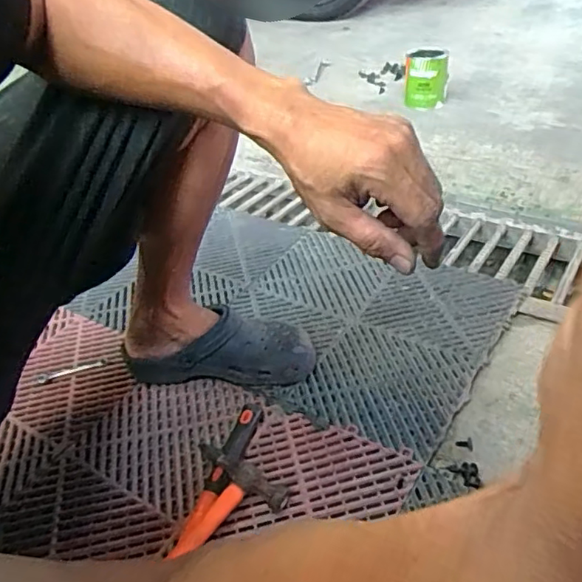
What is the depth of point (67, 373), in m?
0.832
